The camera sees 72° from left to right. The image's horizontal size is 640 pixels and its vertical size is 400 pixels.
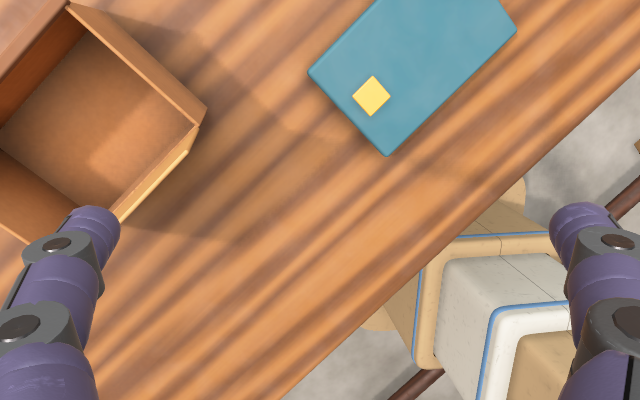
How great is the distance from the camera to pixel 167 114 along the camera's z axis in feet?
1.363

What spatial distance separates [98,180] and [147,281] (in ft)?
0.392

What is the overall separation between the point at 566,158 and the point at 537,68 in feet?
3.822

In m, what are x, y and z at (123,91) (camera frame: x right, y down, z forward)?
(-0.181, -0.100, 0.402)

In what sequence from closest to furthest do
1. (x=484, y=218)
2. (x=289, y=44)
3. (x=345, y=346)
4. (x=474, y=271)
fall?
(x=289, y=44), (x=474, y=271), (x=484, y=218), (x=345, y=346)

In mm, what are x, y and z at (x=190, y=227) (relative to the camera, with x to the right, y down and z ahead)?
(-136, 29, 459)

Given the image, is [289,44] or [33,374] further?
[289,44]

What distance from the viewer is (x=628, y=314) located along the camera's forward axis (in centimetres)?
8.1

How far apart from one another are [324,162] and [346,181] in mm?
33

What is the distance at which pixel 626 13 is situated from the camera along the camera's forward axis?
0.467 m

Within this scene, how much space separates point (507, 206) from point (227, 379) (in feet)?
2.985

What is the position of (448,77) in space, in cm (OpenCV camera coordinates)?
(12.7, -12.1, 43.3)

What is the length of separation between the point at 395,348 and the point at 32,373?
1.650m

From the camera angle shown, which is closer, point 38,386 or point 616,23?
point 38,386

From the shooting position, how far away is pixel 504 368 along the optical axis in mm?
769

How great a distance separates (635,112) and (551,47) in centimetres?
128.8

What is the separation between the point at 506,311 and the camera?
2.481ft

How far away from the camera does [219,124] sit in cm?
43.0

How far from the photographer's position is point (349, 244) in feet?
1.636

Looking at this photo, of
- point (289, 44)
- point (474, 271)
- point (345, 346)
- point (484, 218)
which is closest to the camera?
point (289, 44)

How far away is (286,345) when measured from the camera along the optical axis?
52.8 centimetres

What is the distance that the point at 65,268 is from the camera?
104 millimetres

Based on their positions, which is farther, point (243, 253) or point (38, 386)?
point (243, 253)
